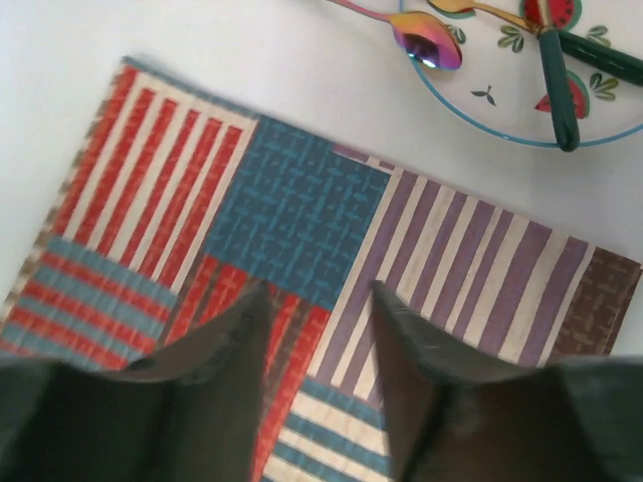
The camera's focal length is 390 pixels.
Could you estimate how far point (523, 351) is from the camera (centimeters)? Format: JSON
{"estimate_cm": 25.8}
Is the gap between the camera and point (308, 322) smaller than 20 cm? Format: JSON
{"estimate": false}
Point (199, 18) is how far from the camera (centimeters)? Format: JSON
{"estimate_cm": 30.2}
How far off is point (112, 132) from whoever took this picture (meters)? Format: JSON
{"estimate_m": 0.295}
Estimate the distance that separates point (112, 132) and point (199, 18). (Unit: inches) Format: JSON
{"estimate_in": 4.4}
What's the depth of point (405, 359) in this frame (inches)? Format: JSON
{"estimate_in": 3.0}
